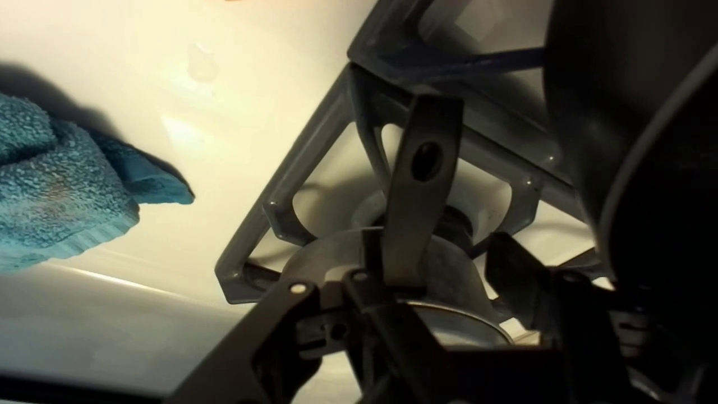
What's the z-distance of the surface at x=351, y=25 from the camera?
About 17.9 cm.
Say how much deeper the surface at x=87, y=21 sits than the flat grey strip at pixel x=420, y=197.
About 2.4 cm.
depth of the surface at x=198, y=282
About 34.8 cm.
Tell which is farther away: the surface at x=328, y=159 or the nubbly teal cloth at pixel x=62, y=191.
The surface at x=328, y=159.
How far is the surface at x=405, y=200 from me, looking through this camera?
About 15.6 cm.
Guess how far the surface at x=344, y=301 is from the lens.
About 12.0 cm.
